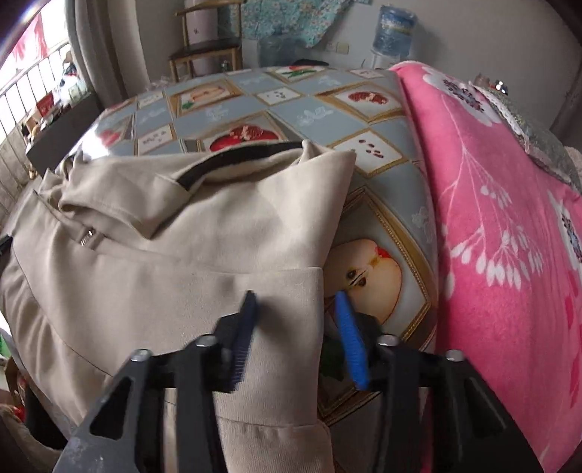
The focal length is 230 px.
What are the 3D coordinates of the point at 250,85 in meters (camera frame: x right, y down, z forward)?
(-0.080, -0.289, 0.369)

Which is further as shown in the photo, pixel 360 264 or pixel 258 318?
pixel 360 264

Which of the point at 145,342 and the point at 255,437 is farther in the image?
the point at 145,342

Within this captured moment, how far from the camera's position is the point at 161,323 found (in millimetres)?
118

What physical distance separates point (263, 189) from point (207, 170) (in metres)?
0.053

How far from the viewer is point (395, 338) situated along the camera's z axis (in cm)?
7.4

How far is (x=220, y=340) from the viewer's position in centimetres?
7.8

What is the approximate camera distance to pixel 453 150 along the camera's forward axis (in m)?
0.236

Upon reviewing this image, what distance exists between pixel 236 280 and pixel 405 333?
4.47 inches

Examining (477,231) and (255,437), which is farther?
(477,231)

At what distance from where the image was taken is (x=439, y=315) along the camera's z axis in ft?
0.515

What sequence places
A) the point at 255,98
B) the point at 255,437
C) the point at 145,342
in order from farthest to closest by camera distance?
the point at 255,98, the point at 145,342, the point at 255,437

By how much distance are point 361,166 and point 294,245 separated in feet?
0.380

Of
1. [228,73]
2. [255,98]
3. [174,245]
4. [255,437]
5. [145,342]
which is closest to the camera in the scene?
[255,437]

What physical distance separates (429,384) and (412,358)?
1.6 centimetres

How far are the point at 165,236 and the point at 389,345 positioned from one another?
0.165 meters

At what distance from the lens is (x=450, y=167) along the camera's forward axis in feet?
0.742

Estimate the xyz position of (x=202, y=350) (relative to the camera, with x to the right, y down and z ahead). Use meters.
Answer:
(-0.031, 0.039, 0.069)

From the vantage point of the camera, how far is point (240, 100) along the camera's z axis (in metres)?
0.331

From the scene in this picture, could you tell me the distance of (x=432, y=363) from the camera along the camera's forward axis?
0.064m

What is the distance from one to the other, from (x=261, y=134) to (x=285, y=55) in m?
1.496

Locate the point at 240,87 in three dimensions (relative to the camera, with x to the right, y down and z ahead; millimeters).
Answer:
(-97, -282, 365)

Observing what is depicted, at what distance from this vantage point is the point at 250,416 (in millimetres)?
79
